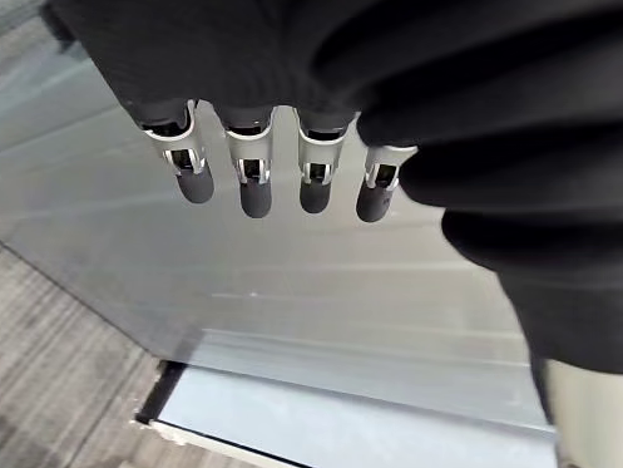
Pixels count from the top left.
The photo places pixel <503, 277> at a depth of 7.5 cm.
Pixel <77, 20> lies at roughly 7.3 cm from the camera.
Between pixel <613, 419> and pixel <563, 269>, the lens is nearest to pixel <563, 269>.
The Euclidean distance from pixel <613, 419> to pixel <545, 300> measures 3.9 cm.
Comparing pixel <545, 300> and pixel <192, 134>, the more distant object is pixel <192, 134>.
